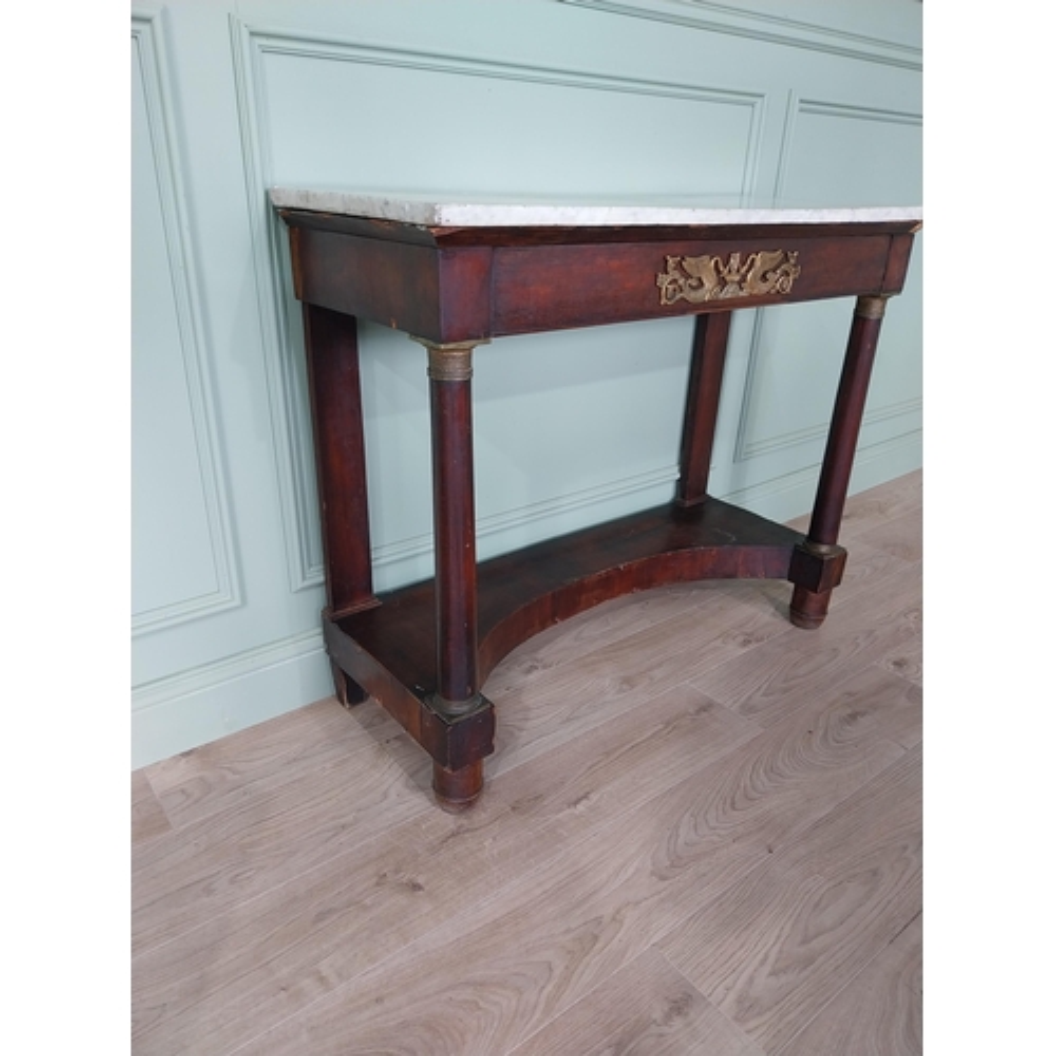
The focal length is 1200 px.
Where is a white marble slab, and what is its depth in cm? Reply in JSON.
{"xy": [575, 208], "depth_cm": 165.1}
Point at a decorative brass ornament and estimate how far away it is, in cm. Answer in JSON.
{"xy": [727, 277], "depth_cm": 195.7}
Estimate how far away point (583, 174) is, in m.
2.276
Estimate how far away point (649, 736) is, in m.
2.195
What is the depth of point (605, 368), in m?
2.528
